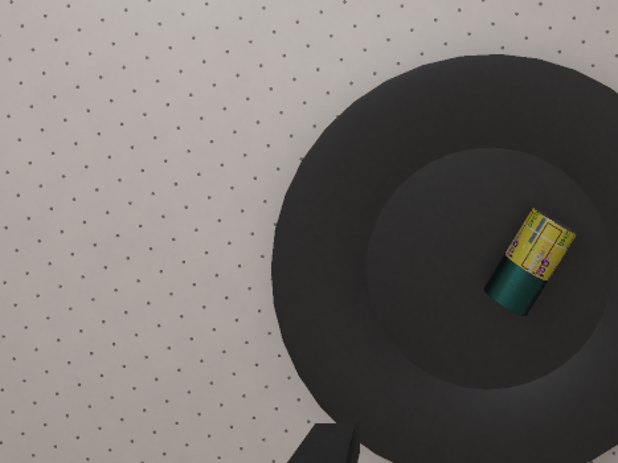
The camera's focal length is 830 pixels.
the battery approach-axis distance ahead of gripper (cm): 28.1
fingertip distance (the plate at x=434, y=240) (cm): 30.8
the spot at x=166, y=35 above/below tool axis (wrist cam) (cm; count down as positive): -8.3
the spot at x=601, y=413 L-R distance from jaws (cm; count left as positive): -6.6
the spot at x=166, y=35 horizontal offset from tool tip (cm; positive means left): 16.4
